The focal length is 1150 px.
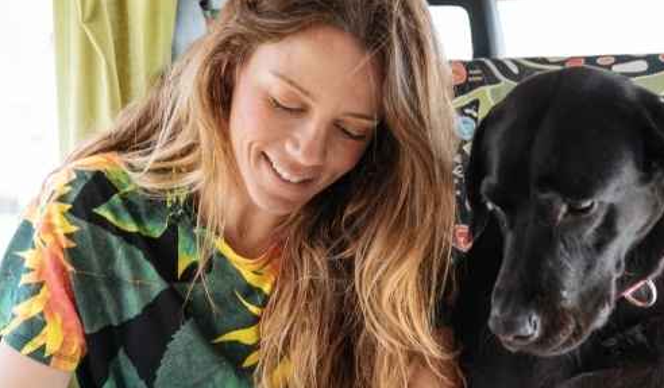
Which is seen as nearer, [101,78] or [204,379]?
[204,379]

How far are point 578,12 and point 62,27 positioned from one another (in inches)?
33.7

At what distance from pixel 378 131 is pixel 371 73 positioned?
0.32 feet

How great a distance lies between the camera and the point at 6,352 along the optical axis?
1.49m

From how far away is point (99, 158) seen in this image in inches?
63.7

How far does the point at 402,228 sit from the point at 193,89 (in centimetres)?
34

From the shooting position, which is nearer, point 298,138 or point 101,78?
point 298,138

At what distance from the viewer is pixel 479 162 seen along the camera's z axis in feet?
5.47

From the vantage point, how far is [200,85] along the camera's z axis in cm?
156

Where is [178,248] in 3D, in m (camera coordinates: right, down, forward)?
(-0.21, 0.08, 1.58)

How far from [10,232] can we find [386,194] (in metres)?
0.85

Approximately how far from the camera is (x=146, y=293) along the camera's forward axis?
61.4 inches

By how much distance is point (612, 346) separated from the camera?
160cm

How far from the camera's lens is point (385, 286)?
1561 millimetres

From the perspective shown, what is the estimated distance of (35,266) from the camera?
152 centimetres

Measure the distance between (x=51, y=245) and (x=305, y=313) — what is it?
357 mm

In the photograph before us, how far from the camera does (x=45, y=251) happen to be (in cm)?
153

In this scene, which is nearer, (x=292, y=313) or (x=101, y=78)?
(x=292, y=313)

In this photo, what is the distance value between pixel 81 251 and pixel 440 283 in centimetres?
50

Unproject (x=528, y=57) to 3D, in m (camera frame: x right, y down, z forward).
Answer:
(0.29, -0.20, 1.75)

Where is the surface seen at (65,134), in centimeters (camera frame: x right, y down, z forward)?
(-46, -10, 198)
